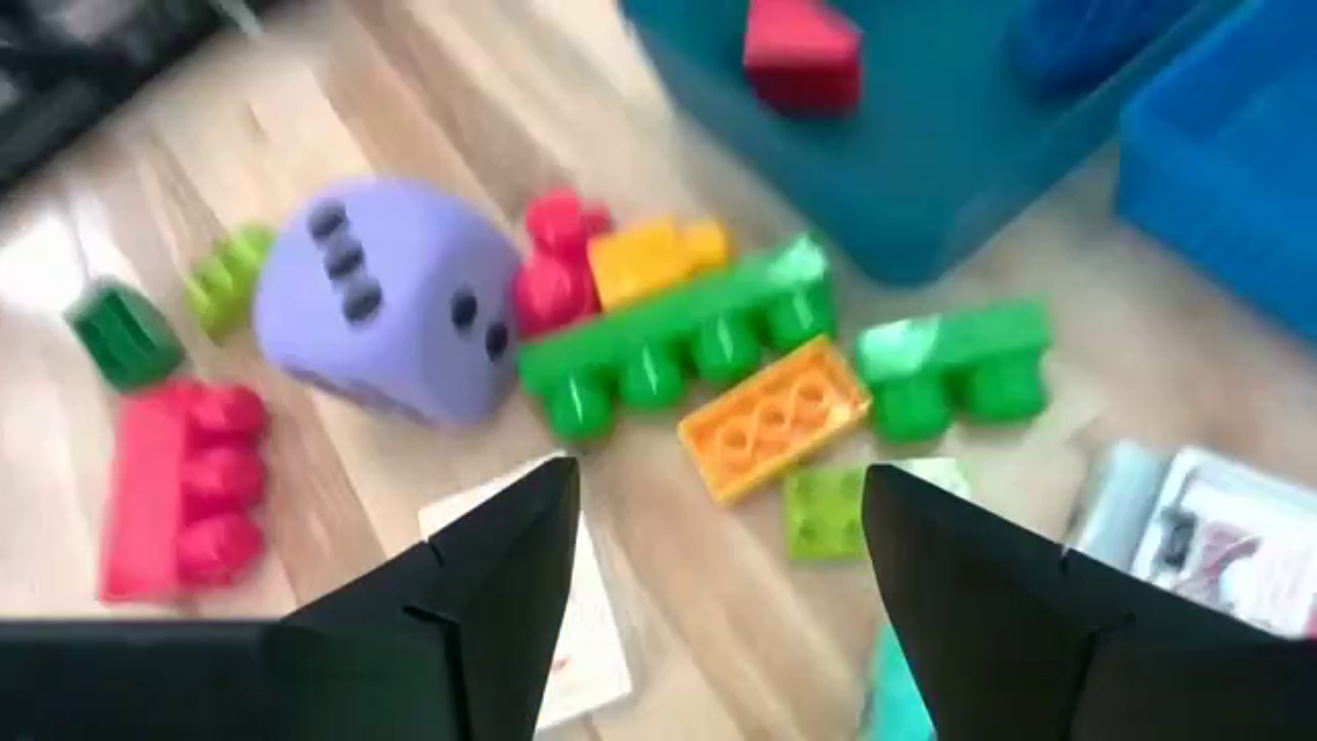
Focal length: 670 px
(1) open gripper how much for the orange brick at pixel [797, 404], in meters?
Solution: 0.034 meters
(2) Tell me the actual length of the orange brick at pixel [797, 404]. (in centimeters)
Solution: 6.5 centimeters
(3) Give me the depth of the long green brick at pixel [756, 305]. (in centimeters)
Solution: 25.4 centimeters
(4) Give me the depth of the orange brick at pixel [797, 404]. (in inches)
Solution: 9.6 inches
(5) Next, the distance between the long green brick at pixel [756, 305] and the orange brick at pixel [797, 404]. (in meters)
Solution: 0.041 meters
